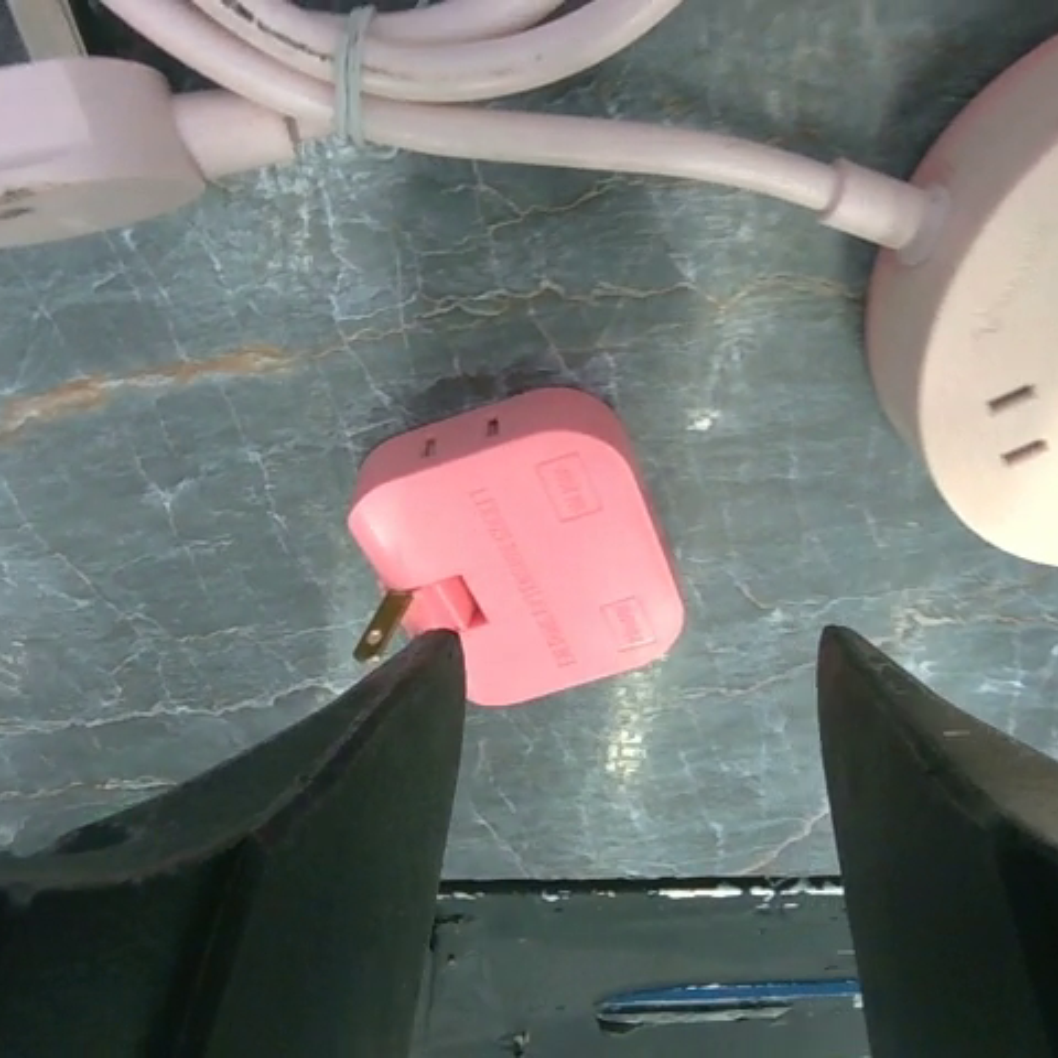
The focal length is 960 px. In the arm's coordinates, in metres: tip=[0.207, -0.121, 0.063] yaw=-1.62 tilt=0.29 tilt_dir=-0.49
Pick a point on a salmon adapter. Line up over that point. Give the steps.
Salmon adapter: pixel (501, 519)
Spot straight below the gripper: (611, 501)
Error right in the image ≈ -0.022 m
Error up in the image ≈ -0.002 m
Image right, in the arm's axes = (cos(yaw), sin(yaw)) = (cos(-1.62), sin(-1.62)) = (-0.049, -0.999)
Image up, in the arm's axes = (-sin(yaw), cos(yaw)) = (0.999, -0.049)
Move = error right × image right + error up × image up = -0.022 × (-0.049, -0.999) + (-0.002) × (0.999, -0.049) = (-0.001, 0.022) m
Goal = tip + move = (0.207, -0.121) + (-0.001, 0.022) = (0.206, -0.099) m
Length of the move = √((-0.001)² + 0.022²) = 0.022 m
Lined up already (within 0.02 m)? 0.022 ≥ 0.02, so no
